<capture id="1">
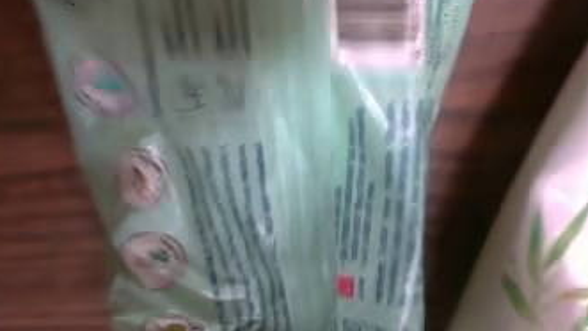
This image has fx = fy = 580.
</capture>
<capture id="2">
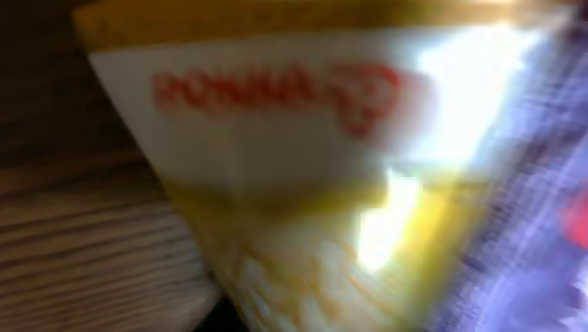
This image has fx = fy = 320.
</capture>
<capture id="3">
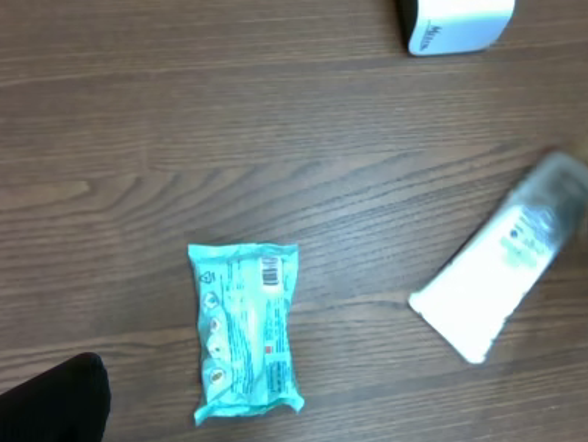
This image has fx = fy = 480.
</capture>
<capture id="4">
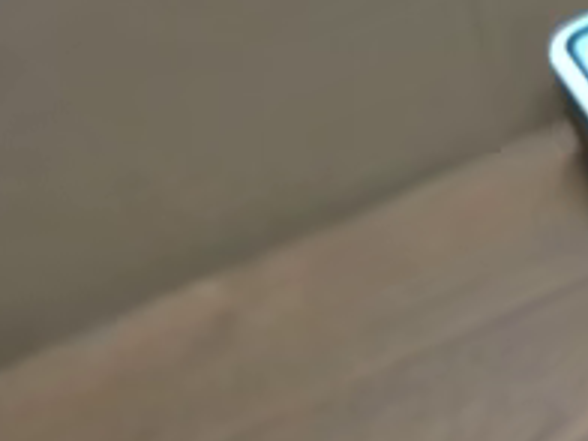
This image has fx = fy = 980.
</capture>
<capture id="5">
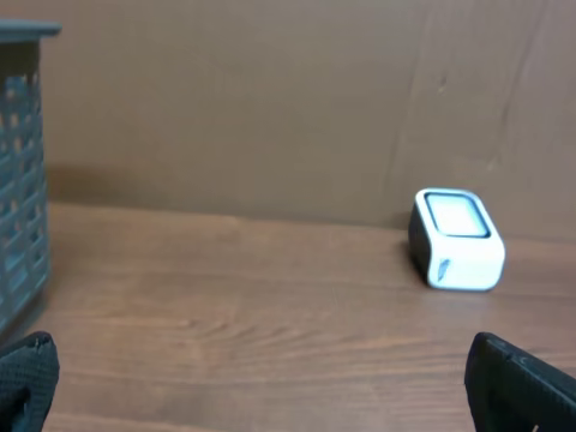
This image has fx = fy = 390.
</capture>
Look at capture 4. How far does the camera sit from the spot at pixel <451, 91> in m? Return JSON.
{"answer_m": 0.669}

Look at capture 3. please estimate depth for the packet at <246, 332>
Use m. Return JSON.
{"answer_m": 0.362}

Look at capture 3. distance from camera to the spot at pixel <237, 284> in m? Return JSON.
{"answer_m": 0.372}

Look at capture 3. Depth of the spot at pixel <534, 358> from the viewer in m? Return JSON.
{"answer_m": 0.394}

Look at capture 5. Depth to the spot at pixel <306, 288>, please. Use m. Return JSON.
{"answer_m": 0.480}

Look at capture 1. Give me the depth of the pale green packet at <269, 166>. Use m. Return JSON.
{"answer_m": 0.103}

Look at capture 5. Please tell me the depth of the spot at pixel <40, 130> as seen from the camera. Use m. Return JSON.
{"answer_m": 0.326}

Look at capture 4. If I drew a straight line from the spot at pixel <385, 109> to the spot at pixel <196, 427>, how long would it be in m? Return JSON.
{"answer_m": 0.246}

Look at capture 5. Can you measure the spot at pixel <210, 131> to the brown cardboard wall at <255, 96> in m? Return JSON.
{"answer_m": 0.086}

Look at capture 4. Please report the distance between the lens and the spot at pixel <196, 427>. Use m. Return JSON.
{"answer_m": 0.575}

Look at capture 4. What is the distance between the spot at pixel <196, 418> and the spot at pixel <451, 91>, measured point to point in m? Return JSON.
{"answer_m": 0.275}

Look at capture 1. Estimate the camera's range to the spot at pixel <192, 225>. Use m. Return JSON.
{"answer_m": 0.112}

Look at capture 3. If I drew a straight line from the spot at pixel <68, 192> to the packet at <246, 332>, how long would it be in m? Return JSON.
{"answer_m": 0.179}

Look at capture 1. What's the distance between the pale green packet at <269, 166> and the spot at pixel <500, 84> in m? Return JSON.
{"answer_m": 0.057}

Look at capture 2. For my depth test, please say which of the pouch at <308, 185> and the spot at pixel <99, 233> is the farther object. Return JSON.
{"answer": "spot at pixel <99, 233>"}

